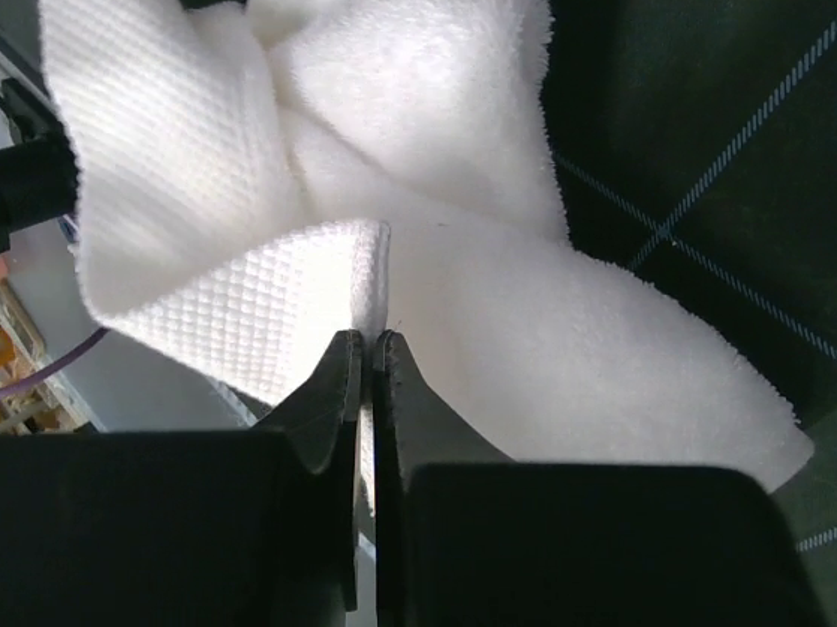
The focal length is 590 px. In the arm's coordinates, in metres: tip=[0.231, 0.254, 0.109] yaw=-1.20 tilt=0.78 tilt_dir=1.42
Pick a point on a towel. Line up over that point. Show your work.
Towel: pixel (313, 162)
Going straight down, the gripper lands at: (456, 282)
Offset right in the picture ≈ -0.056 m
Offset up in the picture ≈ 0.025 m
Picture right, in the arm's axes = (cos(yaw), sin(yaw)) = (cos(-1.20), sin(-1.20)) = (0.362, -0.932)
Picture up, in the arm's axes = (-sin(yaw), cos(yaw)) = (0.932, 0.362)
Move = offset right * picture right + offset up * picture up = -0.056 * (0.362, -0.932) + 0.025 * (0.932, 0.362) = (0.003, 0.061) m
Target = tip + move = (0.231, 0.254) + (0.003, 0.061) = (0.234, 0.315) m
Distance to move = sqrt(0.003^2 + 0.061^2) = 0.061 m
Lined up to begin with (within 0.02 m)? 0.061 >= 0.02, so no
